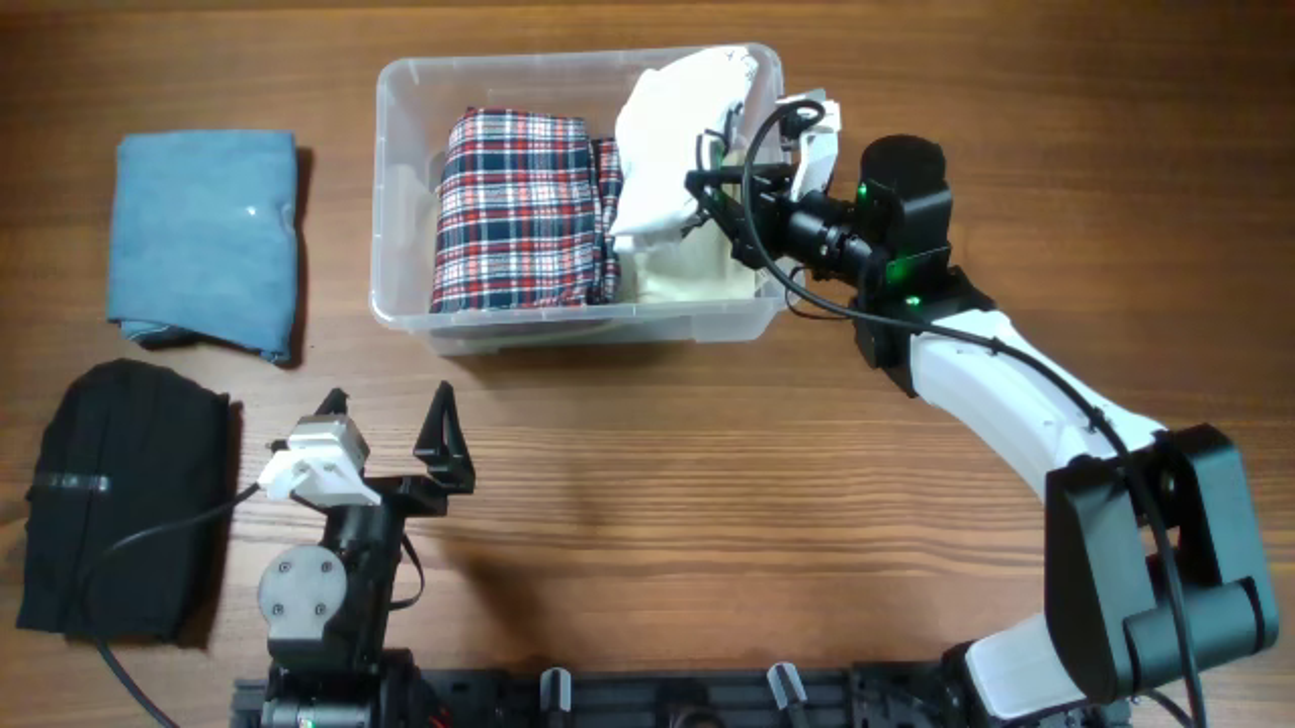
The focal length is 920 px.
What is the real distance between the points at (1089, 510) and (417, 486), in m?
0.453
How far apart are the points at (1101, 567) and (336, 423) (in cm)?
57.3
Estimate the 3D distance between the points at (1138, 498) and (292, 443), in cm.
58.3
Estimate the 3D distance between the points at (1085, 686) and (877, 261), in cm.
32.6
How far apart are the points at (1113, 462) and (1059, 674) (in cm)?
15.8
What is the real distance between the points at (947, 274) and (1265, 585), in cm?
29.5
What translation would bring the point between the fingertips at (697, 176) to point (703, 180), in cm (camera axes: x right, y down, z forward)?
0.4, 0.6, -1.4
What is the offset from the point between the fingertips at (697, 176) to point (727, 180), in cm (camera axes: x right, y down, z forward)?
2.3, 1.0, -3.5
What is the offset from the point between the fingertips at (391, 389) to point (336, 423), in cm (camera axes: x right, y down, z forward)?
-4.7, 2.9, 0.7
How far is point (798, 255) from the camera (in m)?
0.729
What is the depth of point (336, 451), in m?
0.762
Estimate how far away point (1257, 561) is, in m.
0.452
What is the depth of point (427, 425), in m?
0.702
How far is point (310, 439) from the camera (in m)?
0.728
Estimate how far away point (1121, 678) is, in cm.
44.7
